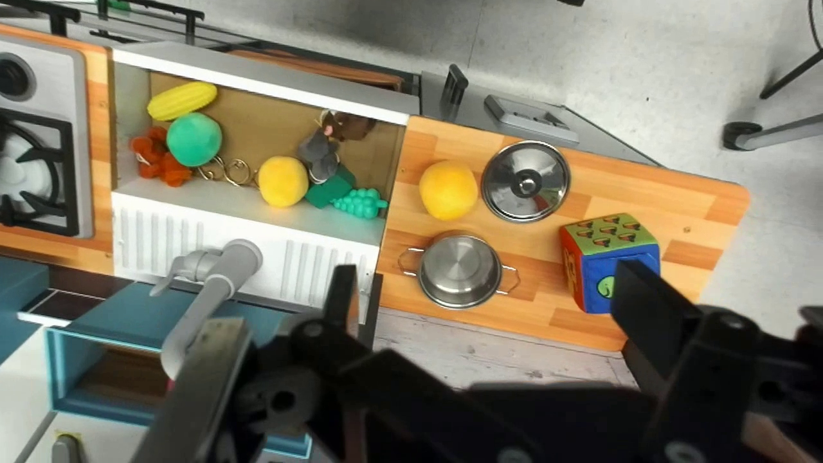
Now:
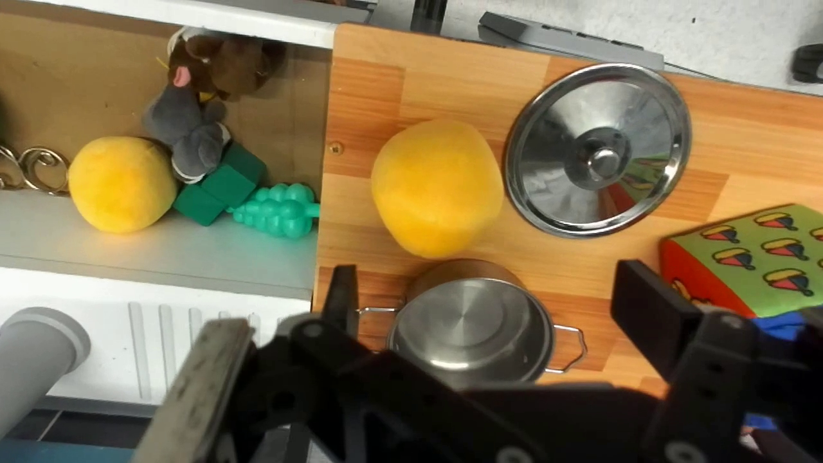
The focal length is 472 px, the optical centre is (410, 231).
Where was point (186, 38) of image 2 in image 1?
[333, 113]
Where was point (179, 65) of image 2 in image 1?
[327, 125]
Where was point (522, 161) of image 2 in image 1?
[490, 182]
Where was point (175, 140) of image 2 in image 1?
[315, 160]
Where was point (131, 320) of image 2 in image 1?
[286, 249]
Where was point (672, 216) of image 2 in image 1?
[564, 215]
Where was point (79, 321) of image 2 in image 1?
[260, 248]
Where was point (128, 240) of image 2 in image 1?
[282, 211]
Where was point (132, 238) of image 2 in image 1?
[284, 210]
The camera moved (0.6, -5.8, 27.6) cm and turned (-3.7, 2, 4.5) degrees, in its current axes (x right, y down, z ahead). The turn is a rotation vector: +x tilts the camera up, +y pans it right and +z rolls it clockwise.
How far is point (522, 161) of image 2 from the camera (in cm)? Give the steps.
Same point in image 1: (490, 182)
Lens distortion: small
With the camera's turn undone = (490, 182) rotated by (3.7, -2, -4.5) degrees = (469, 146)
Shift in x = 469 − 522 = -53 px
Pixels from centre = 469 − 410 = 59 px
Depth = (focal length × move right − pixels from centre × move ahead) / shift = (472 × 0.6 − 59 × 27.6) / (-53) = (283.2 − 1628.4) / (-53) = -1345.2 / (-53) = 25.4 cm
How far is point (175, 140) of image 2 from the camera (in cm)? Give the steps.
Same point in image 1: (315, 160)
Lens distortion: small
With the camera's turn undone = (315, 160) rotated by (3.7, -2, -4.5) degrees = (290, 136)
Shift in x = 290 − 175 = 115 px
Pixels from centre = 290 − 410 = -120 px
Depth = (focal length × move right − pixels from centre × move ahead) / shift = (472 × 0.6 − (-120) × 27.6) / 115 = (283.2 − (-3312)) / 115 = 3595.2 / 115 = 31.3 cm
